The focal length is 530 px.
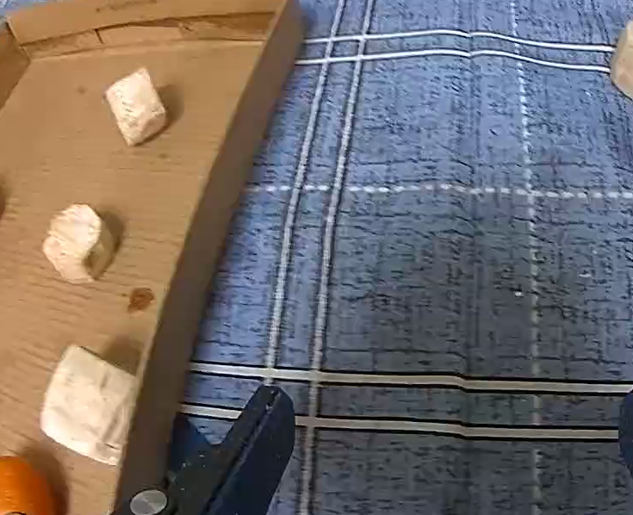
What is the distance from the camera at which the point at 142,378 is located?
5.50 inches

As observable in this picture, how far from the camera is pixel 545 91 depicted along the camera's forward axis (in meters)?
0.195

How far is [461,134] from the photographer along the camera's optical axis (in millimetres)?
195

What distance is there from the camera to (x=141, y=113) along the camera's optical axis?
0.210m

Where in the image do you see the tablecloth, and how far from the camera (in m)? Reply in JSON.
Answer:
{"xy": [461, 275], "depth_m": 0.169}

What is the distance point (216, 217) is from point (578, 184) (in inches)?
5.09

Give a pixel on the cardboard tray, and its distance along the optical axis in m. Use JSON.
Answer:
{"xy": [254, 77], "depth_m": 0.185}

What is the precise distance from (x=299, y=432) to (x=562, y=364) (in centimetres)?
8.5

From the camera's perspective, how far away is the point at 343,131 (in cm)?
20.9

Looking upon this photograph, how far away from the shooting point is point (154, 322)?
0.145 metres

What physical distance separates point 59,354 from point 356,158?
0.140 m

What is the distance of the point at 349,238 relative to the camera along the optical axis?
184 millimetres

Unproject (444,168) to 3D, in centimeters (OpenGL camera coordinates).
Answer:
(4.7, 3.3, -18.9)

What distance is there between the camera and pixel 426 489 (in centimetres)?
14.1

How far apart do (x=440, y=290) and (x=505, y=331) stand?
0.025m

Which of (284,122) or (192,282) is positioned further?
(284,122)

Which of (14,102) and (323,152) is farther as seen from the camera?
(14,102)

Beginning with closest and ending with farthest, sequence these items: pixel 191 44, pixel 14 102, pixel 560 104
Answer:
1. pixel 560 104
2. pixel 191 44
3. pixel 14 102

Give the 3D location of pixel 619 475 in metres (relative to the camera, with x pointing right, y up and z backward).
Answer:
(0.086, -0.067, -0.128)
